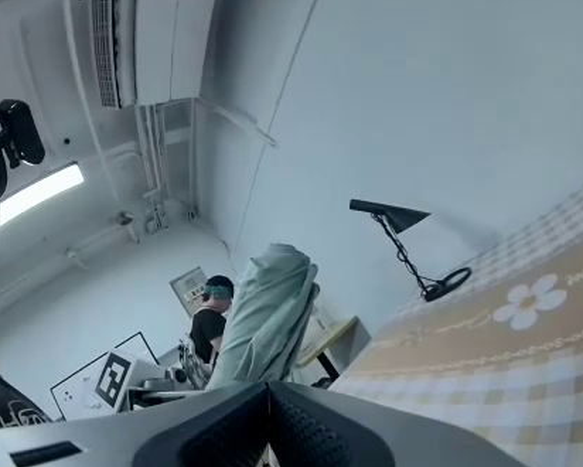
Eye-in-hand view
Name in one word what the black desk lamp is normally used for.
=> Lighting
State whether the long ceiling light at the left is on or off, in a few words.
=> It is on
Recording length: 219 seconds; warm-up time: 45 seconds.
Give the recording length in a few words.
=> 219 seconds
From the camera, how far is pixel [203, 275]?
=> 264.5 cm
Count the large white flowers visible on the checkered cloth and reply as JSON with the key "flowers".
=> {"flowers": 1}
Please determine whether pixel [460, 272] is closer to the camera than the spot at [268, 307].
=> nope
